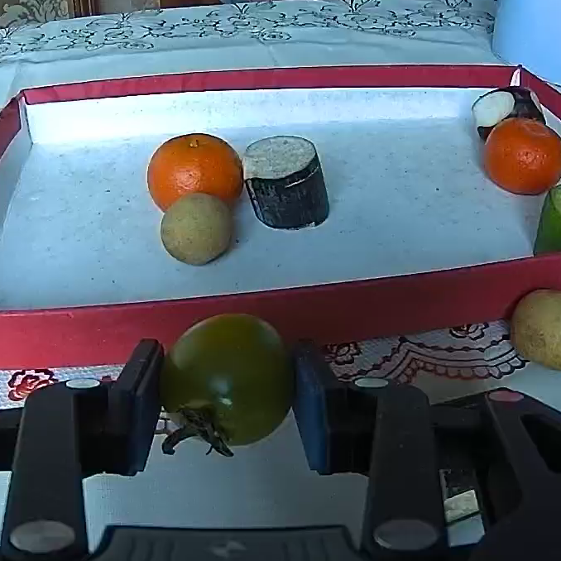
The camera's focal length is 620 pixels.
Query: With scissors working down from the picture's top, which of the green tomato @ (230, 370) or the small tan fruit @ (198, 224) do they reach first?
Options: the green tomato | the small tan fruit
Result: the small tan fruit
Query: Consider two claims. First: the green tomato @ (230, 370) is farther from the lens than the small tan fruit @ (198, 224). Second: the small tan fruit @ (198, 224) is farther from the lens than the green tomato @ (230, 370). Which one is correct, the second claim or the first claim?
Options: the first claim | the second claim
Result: the second claim
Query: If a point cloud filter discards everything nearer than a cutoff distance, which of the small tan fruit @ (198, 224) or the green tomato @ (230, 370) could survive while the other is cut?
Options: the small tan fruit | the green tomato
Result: the small tan fruit
